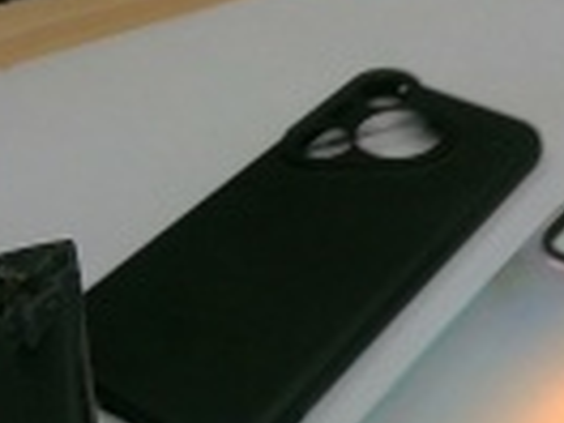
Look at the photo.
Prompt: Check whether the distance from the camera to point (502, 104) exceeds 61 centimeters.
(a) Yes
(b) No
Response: b

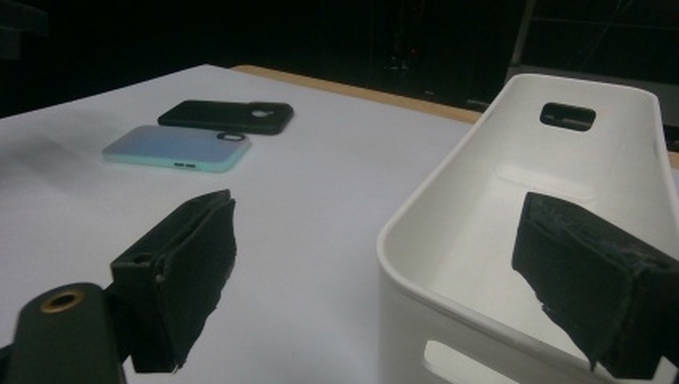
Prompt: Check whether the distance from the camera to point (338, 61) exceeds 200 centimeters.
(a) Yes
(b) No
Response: b

